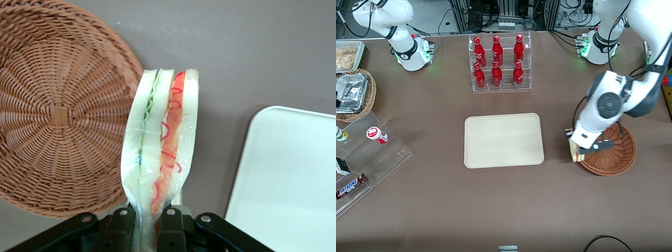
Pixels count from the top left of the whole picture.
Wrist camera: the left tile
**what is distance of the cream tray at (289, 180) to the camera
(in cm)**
about 32.3 centimetres

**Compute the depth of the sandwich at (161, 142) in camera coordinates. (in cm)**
about 13.6 centimetres

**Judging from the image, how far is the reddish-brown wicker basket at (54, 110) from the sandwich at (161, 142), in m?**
about 0.243 metres

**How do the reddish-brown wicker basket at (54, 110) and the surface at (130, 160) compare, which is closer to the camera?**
the surface at (130, 160)

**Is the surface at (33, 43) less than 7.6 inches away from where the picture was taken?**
no

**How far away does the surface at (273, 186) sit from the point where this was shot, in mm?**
about 327 millimetres

